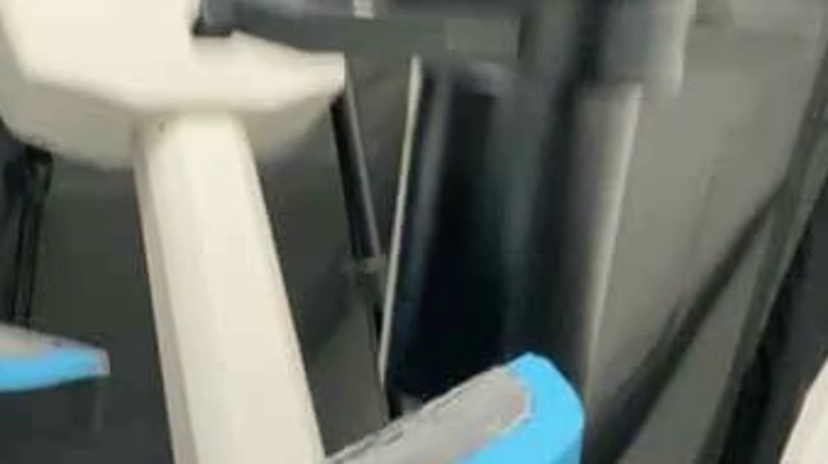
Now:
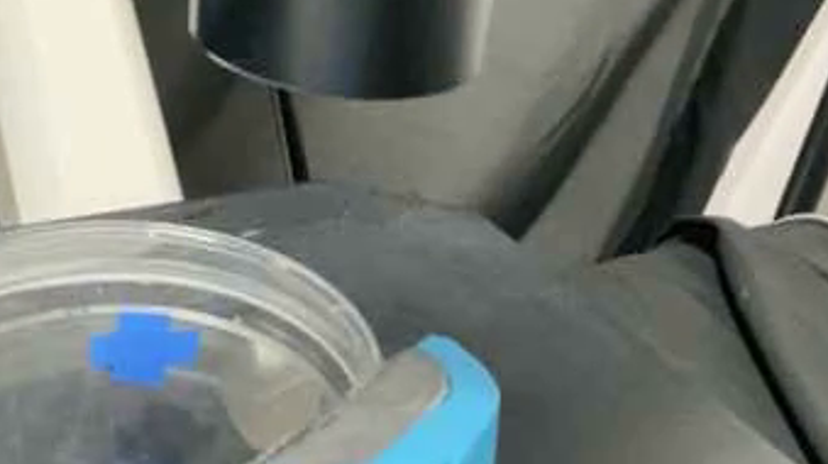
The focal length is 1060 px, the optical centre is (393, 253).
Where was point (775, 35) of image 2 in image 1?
out of view
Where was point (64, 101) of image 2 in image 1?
[242, 400]
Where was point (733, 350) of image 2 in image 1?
out of view
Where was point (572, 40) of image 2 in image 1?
[644, 296]
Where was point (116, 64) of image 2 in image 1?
[281, 368]
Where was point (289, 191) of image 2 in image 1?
out of view
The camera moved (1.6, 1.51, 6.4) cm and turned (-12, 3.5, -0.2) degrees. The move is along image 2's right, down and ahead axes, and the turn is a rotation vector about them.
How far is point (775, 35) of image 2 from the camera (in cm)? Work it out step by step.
In image 1: out of view, so can't triangulate
Depth ≈ 82.9 cm
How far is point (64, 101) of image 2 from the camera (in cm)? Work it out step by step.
In image 1: (242, 400)
Lens distortion: small
With the camera's turn undone = (242, 400) rotated by (12, -3.5, 0.2) degrees = (176, 177)
Parallax in x = 176 − 64 = 112 px
Pixels from centre = 176 − 393 = -217 px
Depth = (focal length × move right − pixels from centre × move ahead) / parallax = (1060 × 1.6 − (-217) × 6.4) / 112 = (1696 − (-1388.8)) / 112 = 3084.8 / 112 = 27.5 cm
